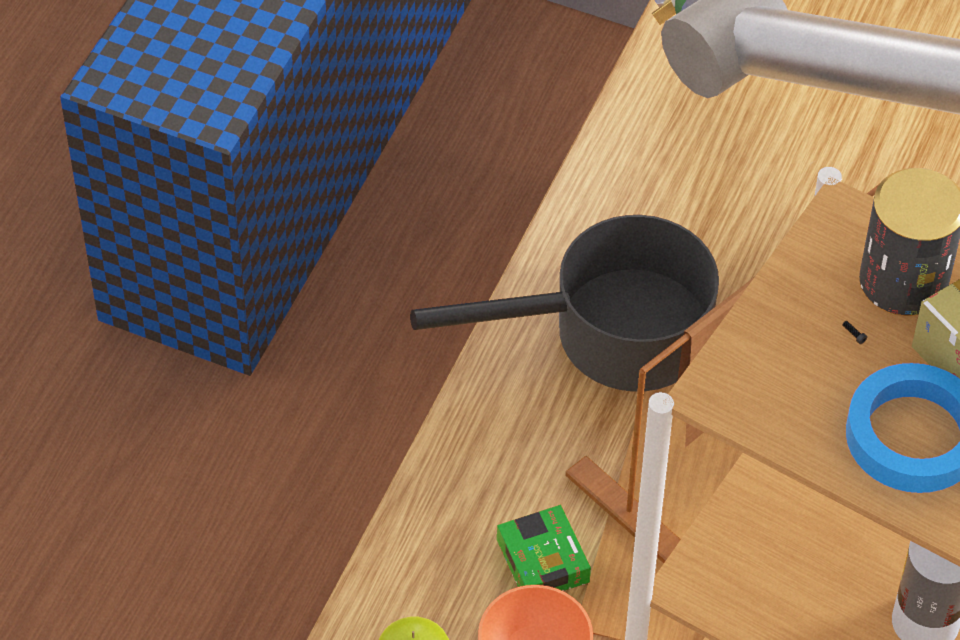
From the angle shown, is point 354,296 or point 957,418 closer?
point 957,418

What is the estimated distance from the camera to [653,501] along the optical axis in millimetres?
2378

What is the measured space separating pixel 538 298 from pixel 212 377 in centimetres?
98.7

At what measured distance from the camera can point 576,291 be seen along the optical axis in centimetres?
310.9

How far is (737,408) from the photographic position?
2.275 metres

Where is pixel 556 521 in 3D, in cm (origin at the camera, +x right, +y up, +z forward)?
(7.9, -20.7, 290.1)

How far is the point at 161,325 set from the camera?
12.657 ft

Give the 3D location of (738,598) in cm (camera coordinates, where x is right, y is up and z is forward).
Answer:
(23.1, -24.9, 252.2)

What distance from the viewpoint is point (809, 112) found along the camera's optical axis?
10.740 ft

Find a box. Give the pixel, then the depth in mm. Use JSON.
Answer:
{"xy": [544, 550], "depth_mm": 2880}

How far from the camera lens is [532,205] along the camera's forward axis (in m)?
4.050

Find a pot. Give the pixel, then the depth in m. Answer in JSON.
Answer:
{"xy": [614, 299], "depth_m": 3.103}

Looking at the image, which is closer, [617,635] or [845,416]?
[845,416]

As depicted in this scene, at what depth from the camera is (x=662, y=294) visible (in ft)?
10.195

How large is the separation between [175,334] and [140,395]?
0.096 metres

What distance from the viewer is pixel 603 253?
3.093 meters

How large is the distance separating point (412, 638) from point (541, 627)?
15.4 cm

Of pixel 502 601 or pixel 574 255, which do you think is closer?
pixel 502 601

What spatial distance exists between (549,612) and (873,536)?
16.69 inches
